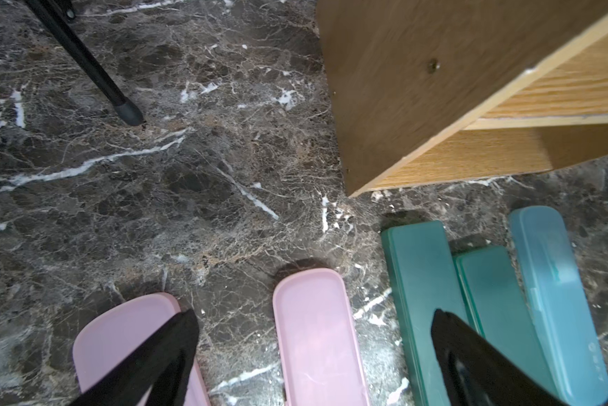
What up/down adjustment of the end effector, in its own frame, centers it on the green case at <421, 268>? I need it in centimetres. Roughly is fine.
Shift 10 cm down.
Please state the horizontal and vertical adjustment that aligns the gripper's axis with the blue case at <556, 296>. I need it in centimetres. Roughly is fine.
Move 29 cm right and 15 cm down.
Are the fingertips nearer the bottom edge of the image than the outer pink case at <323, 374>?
No.
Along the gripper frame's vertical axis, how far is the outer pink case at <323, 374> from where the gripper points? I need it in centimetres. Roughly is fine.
Go 15 cm down.
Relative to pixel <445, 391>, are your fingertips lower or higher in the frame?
The fingertips are higher in the frame.
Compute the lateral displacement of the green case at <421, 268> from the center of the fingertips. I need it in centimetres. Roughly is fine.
About 11 cm right, I think.
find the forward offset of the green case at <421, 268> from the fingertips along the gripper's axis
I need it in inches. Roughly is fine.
About 5 in along the axis.
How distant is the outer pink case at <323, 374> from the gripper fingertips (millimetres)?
162 mm, roughly.
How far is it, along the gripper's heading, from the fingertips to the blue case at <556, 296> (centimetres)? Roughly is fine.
14 cm along the approach axis.
